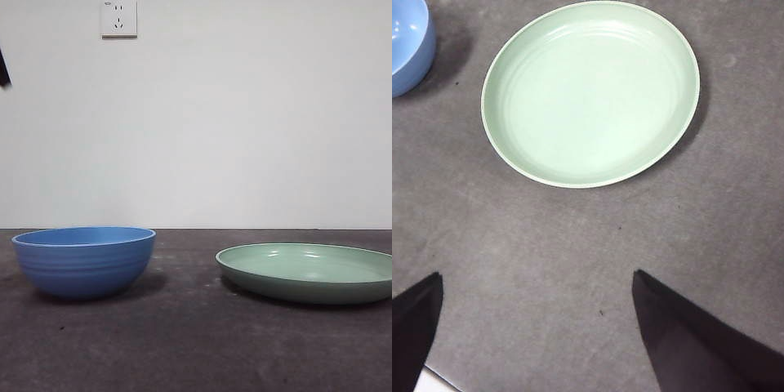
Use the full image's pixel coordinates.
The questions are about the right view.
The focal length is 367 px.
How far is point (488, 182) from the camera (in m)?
0.36
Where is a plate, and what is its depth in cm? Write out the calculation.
Location: (590, 91)
Edge pixels: (481, 113), (699, 76)
Span in the image = √((699 - 481)² + (113 - 76)²) = 221 px
True span ≈ 20.0 cm
Distance = focal length · true span / span in the image = 367 · 20.0 / 221 = 33.2 cm
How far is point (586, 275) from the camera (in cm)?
30.8
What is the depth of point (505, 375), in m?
0.30
